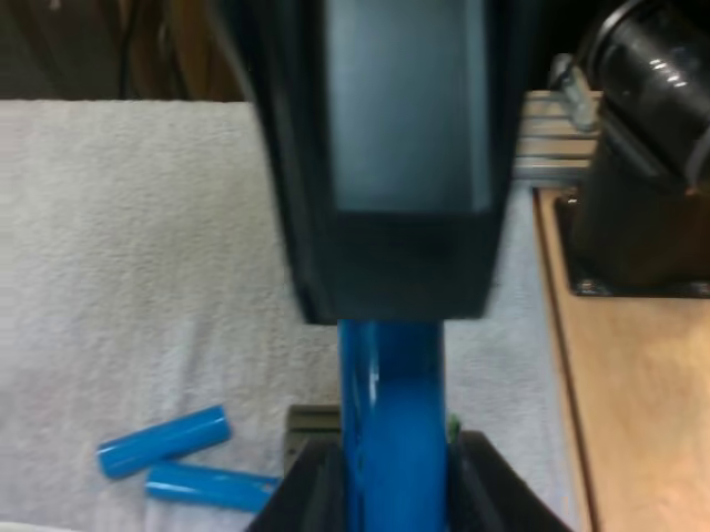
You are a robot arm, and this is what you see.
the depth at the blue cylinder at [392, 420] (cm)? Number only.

9.5

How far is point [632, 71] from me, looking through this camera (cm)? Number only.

34.1

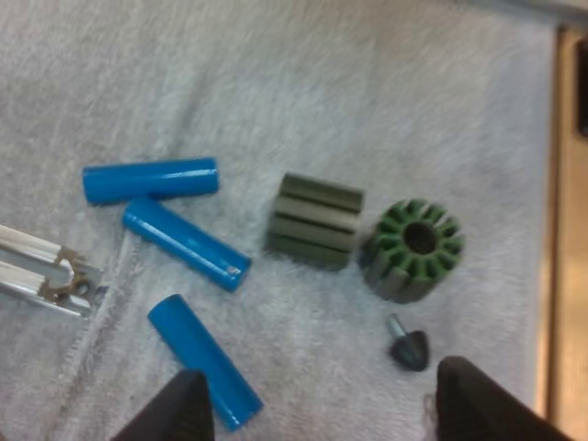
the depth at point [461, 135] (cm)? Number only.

32.9

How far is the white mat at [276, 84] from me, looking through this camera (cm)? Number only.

33.0

